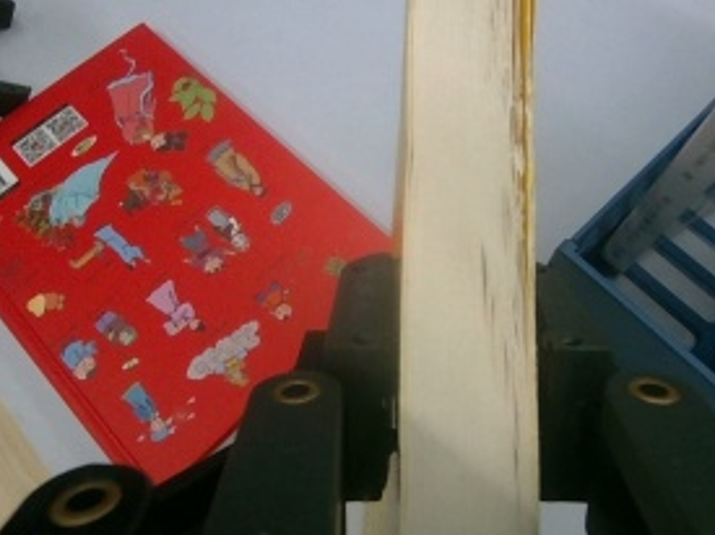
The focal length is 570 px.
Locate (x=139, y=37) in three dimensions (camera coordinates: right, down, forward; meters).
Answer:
(-0.141, -0.149, 0.373)

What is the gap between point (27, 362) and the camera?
0.31m

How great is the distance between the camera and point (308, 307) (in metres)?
0.29

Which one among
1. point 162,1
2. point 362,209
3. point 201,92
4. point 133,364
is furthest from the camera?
point 162,1

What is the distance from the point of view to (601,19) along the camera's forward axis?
1.182 ft

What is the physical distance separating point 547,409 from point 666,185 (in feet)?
0.61

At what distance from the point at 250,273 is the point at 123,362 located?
0.08m

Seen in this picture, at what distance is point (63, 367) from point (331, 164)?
18.0 centimetres

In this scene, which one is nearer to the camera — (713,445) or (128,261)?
(713,445)

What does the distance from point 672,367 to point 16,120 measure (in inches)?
15.01

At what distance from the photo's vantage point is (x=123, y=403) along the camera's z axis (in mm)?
287

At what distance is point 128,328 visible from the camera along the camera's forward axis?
301 mm

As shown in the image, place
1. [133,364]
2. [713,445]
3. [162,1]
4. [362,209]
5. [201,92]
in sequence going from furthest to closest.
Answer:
[162,1] > [201,92] > [362,209] > [133,364] > [713,445]

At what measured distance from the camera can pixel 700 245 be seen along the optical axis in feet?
0.97

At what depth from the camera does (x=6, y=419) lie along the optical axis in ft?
1.03

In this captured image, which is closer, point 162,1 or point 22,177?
point 22,177

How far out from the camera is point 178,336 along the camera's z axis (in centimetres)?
29.6

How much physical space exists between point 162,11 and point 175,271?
0.660 ft

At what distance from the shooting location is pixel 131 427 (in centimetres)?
28.3

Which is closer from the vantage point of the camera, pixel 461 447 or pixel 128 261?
pixel 461 447

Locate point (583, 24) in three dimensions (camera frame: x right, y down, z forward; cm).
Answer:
(14.9, -16.0, 36.0)

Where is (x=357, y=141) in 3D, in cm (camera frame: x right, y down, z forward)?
(0.1, -7.6, 34.2)

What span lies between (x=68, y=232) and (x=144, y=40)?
13.8 cm
